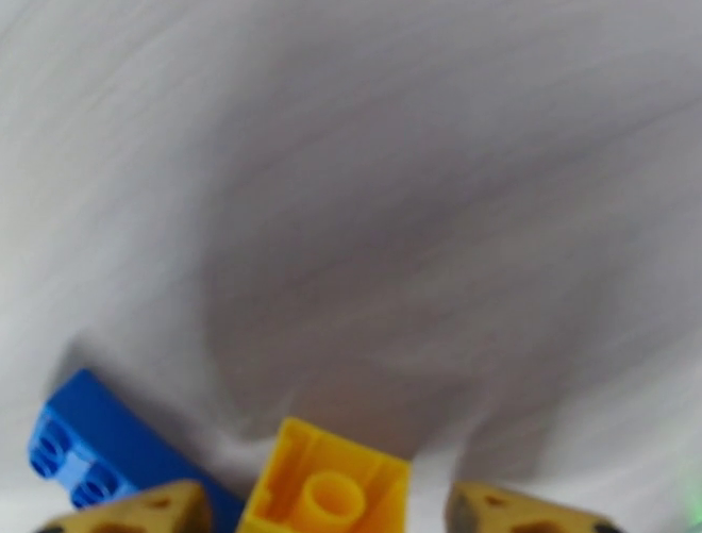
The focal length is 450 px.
camera to the yellow brick seen at (319, 511) distance pls
About 0.071 m from the camera.
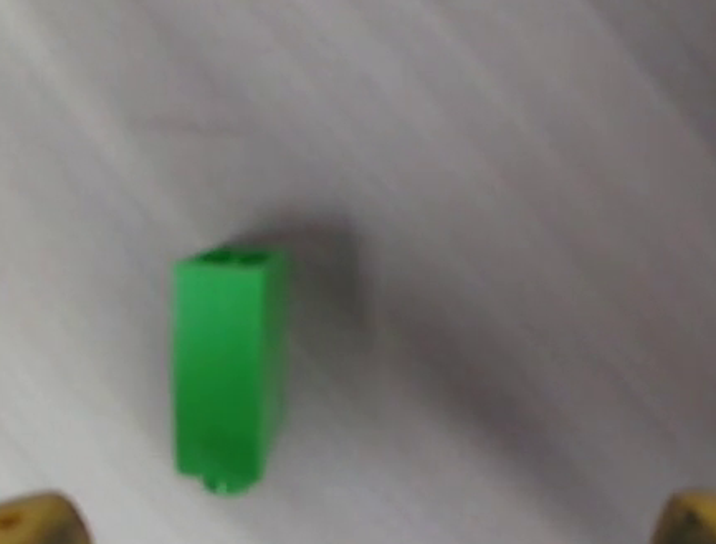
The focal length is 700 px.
camera to the counter seen at (584, 25) distance pls
About 0.134 m from the camera.
